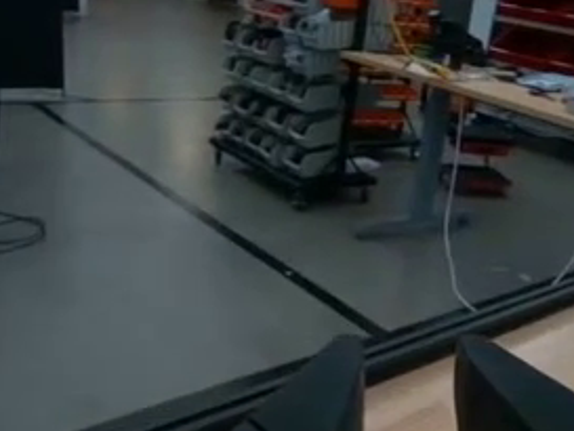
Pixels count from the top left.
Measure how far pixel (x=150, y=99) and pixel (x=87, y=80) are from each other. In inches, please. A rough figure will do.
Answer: 23 inches
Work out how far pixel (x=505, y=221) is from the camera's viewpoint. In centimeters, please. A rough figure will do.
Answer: 382 centimeters
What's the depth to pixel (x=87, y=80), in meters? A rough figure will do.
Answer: 5.85 meters
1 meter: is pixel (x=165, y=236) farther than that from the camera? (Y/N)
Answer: Y
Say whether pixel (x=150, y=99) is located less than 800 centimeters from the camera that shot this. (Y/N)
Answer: Y
